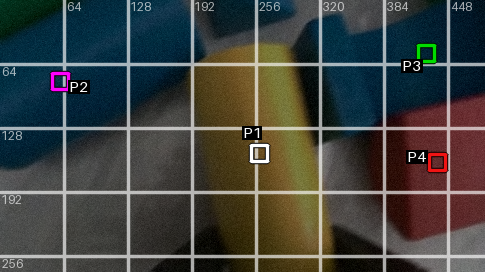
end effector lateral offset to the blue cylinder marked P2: 5.0 cm left
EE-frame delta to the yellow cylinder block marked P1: 0.5 cm left, 3.5 cm up, 1.9 cm back
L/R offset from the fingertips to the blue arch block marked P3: 4.7 cm right
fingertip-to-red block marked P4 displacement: 4.4 cm right, 2.8 cm up, 0.7 cm back
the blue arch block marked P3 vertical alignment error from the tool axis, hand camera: 5.7 cm up
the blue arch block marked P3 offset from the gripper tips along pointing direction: 1.4 cm
